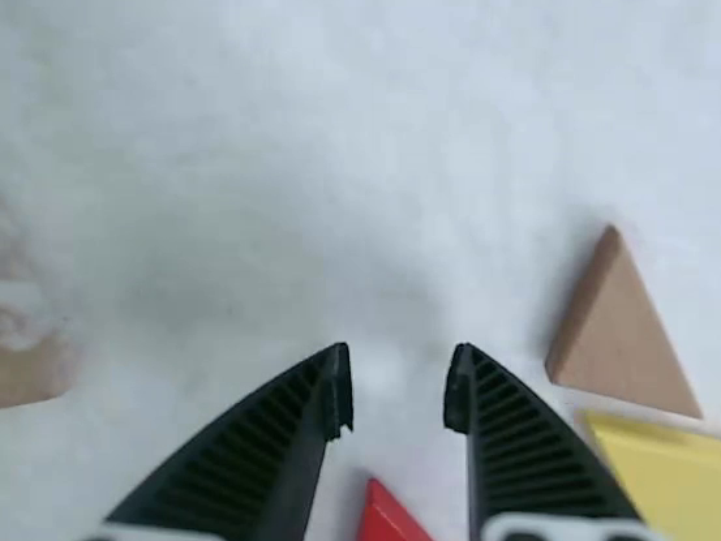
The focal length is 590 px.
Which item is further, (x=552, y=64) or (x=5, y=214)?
(x=5, y=214)

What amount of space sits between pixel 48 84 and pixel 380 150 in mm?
62

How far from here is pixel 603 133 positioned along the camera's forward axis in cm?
10.5

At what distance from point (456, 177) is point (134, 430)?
99 millimetres

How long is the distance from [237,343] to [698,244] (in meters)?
0.097

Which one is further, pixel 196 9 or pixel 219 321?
pixel 219 321

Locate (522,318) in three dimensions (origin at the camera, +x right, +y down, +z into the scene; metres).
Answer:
(0.034, 0.010, 0.123)

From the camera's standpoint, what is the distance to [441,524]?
5.88 inches

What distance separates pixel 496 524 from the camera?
7.7 cm

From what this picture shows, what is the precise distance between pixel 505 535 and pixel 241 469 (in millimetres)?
40

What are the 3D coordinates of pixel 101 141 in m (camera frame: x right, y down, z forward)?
(-0.049, -0.025, 0.115)

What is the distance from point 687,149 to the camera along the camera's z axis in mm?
104

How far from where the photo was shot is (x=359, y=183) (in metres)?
0.113

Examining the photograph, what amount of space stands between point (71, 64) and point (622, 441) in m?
0.132

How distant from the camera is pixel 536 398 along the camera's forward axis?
0.341 ft

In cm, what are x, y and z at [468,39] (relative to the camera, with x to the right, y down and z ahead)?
(1.8, -3.9, 10.0)

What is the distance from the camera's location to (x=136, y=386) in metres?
0.140

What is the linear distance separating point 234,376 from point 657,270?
3.68 inches

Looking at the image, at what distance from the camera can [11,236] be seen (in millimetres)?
125

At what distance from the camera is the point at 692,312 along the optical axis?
0.388ft

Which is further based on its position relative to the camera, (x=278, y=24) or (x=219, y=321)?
(x=219, y=321)
